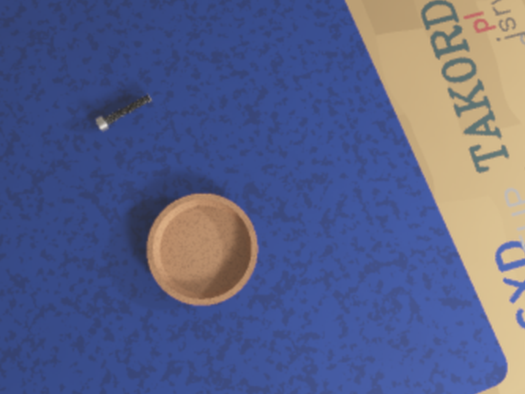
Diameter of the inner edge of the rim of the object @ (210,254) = 6 cm
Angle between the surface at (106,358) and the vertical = 90 deg
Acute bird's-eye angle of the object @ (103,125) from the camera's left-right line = 31 deg
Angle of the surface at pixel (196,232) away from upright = 90 deg
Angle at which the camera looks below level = 83 deg
